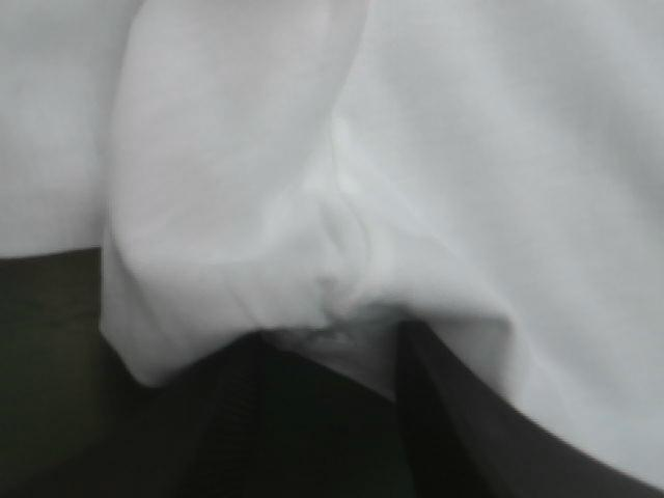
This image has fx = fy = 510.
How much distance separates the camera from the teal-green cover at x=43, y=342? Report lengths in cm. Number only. 11.1
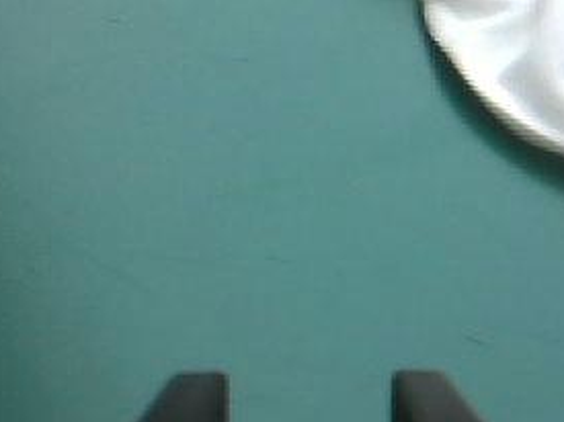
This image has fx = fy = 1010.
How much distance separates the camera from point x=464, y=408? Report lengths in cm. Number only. 10.4
